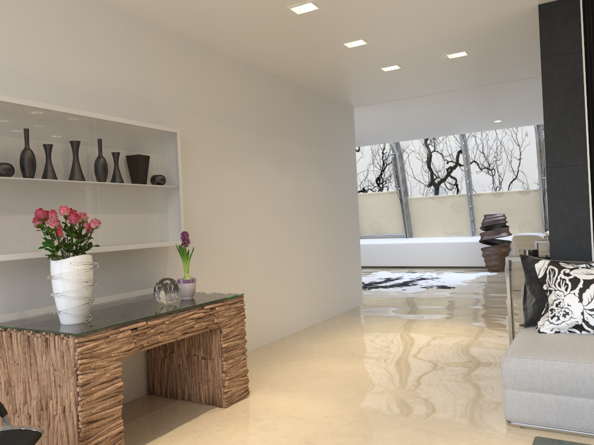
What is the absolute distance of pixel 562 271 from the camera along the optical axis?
3.44 meters

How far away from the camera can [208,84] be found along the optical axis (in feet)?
15.4

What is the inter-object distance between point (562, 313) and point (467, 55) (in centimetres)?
310

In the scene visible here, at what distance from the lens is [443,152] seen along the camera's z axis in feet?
39.4

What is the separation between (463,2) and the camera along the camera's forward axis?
4.00m

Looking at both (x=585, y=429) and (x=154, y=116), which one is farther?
(x=154, y=116)

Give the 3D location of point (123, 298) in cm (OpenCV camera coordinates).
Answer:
(-127, 55, 375)

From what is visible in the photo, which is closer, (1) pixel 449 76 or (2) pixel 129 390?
(2) pixel 129 390

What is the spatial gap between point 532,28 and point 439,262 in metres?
8.04

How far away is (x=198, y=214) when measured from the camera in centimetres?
450

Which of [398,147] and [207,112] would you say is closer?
[207,112]

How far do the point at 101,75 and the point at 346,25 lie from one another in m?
2.04

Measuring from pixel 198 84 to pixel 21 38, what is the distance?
163 cm

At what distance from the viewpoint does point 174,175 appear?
4023 mm

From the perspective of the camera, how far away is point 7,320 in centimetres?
301

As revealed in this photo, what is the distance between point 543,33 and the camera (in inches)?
161

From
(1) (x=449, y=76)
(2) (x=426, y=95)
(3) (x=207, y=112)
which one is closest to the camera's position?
(3) (x=207, y=112)

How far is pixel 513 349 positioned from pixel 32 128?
314 centimetres

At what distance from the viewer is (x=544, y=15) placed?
4091 millimetres

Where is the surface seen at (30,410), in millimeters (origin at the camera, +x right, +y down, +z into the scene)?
(-1422, 1004, 2744)

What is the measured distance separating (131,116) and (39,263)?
4.32 ft

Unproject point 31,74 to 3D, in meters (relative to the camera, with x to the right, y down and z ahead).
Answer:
(-1.65, -0.92, 3.21)

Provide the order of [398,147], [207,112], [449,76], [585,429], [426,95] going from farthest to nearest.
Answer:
[398,147] → [426,95] → [449,76] → [207,112] → [585,429]
